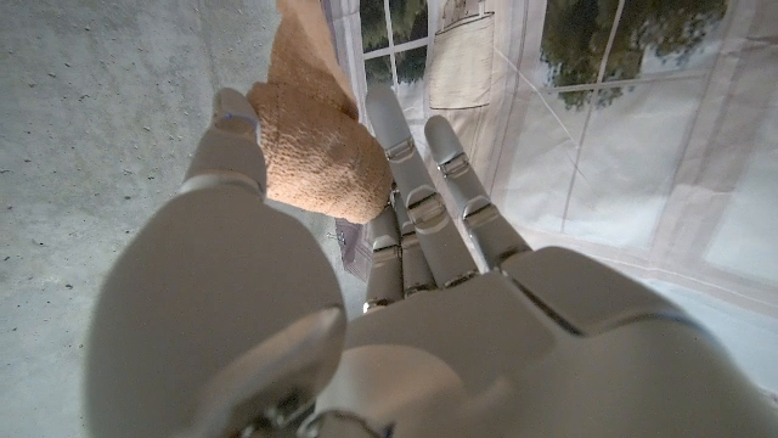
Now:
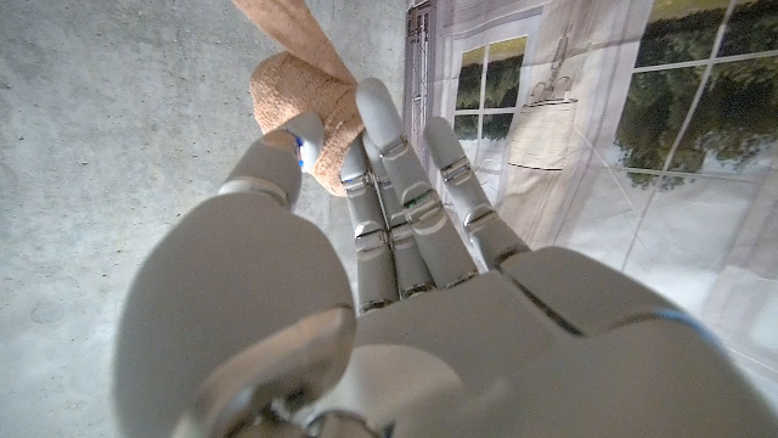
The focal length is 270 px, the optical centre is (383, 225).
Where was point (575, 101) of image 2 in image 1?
[492, 14]
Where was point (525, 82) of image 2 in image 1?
[434, 1]
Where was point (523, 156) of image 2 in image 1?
[445, 96]
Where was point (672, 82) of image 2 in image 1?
out of view
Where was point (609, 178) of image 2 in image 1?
[540, 104]
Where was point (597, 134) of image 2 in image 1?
[521, 52]
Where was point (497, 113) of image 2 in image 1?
[410, 48]
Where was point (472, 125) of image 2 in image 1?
[385, 69]
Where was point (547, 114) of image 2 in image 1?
[464, 38]
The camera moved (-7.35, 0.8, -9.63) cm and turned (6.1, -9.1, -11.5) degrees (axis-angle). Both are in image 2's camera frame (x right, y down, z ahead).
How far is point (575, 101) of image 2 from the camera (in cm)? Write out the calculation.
Same point in image 1: (492, 14)
Lens distortion: small, but non-square pixels can throw off triangulation
Depth by eye ~ 45.7 cm
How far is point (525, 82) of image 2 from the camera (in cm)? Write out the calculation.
Same point in image 1: (434, 1)
Lens distortion: small, but non-square pixels can throw off triangulation
Depth by eye ~ 54.3 cm
